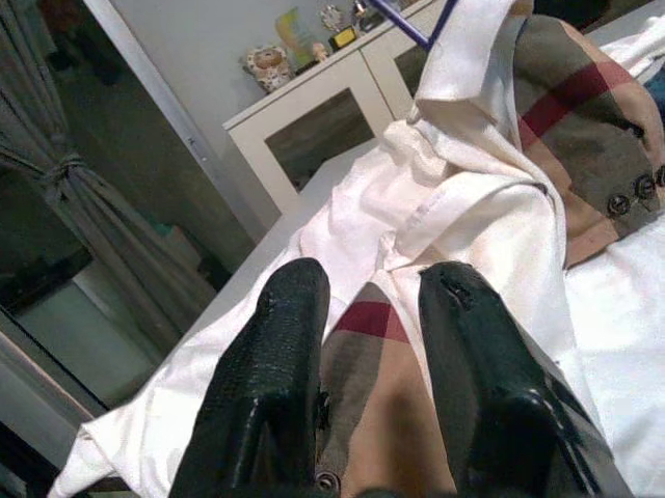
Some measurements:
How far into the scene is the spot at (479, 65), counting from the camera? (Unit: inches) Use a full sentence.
Measured from the camera, the spot at (479, 65) is 8.1 in away.
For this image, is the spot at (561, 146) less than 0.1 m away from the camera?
No.
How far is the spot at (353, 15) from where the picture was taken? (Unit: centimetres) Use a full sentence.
In camera coordinates, the spot at (353, 15) has a depth of 121.7 cm.
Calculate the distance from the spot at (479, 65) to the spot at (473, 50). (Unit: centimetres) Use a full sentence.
The direct distance between the spot at (479, 65) and the spot at (473, 50) works out to 0.8 cm.
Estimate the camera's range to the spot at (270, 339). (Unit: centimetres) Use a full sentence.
The estimated depth of the spot at (270, 339) from the camera is 6.8 cm.
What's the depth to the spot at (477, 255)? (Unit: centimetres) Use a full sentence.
The camera sees the spot at (477, 255) at a depth of 20.4 cm.
